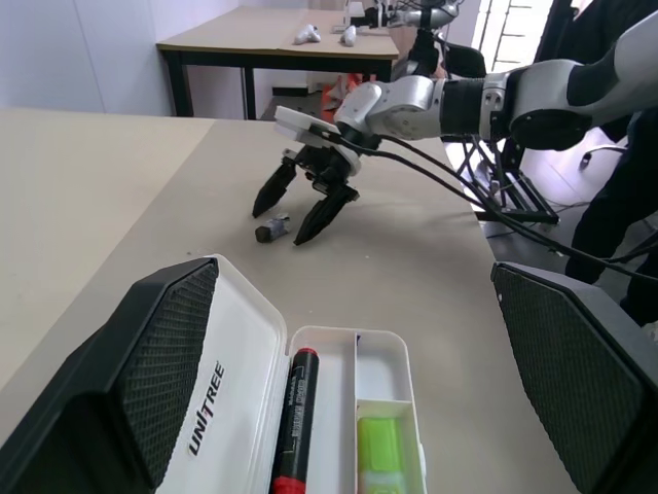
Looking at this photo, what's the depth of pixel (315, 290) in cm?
Around 35.5 centimeters.

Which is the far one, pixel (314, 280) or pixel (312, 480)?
Probably pixel (314, 280).

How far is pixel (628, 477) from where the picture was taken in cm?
I'd say 6.1 centimeters.

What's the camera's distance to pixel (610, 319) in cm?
Its depth is about 6.7 centimeters.

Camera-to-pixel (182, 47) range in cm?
Pixel (182, 47) sits about 112.8 centimeters away.

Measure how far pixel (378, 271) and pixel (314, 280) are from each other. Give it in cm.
approx 6.2 centimeters

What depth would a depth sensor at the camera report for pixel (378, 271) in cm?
Roughly 37.9 centimeters.

